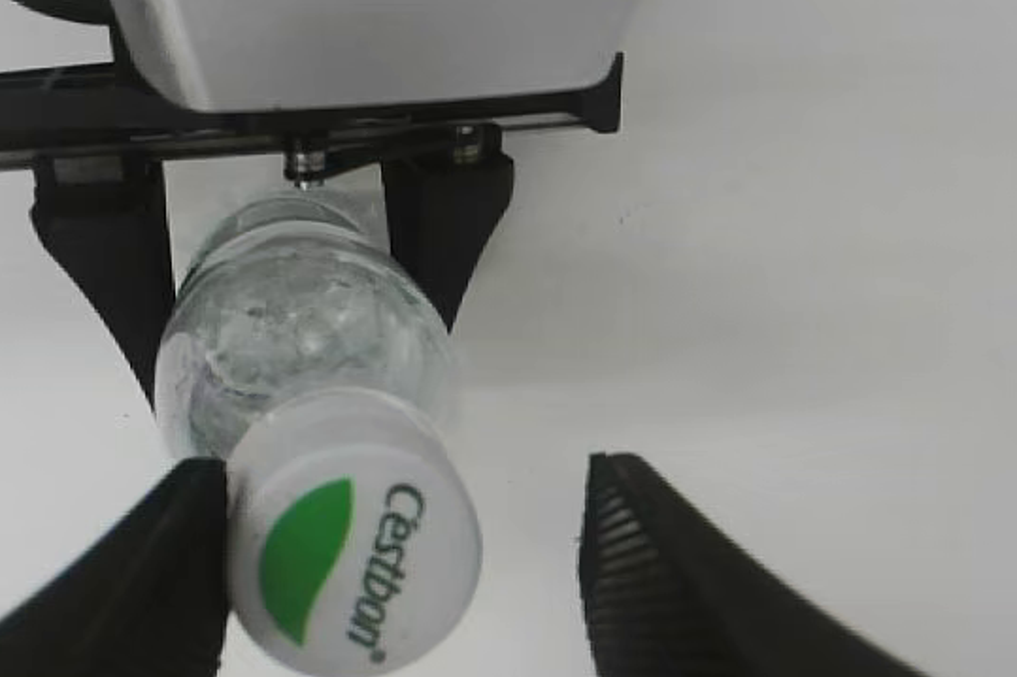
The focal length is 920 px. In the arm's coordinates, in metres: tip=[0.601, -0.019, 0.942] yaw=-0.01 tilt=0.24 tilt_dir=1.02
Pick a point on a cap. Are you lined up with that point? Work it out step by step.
Cap: pixel (357, 545)
Spot straight below the gripper: (412, 526)
Error right in the image ≈ -0.008 m
Error up in the image ≈ 0.003 m
Image right, in the arm's axes = (cos(yaw), sin(yaw)) = (cos(-0.01), sin(-0.01)) = (1.000, -0.010)
Image up, in the arm's axes = (-sin(yaw), cos(yaw)) = (0.010, 1.000)
Move = error right · image right + error up · image up = -0.008 · (1.000, -0.010) + 0.003 · (0.010, 1.000) = (-0.008, 0.003) m
New position = tip + move = (0.601, -0.019) + (-0.008, 0.003) = (0.593, -0.016) m
Distance to move = √((-0.008)² + 0.003²) = 0.009 m
Lined up (within 0.02 m)? 0.009 < 0.02, so yes
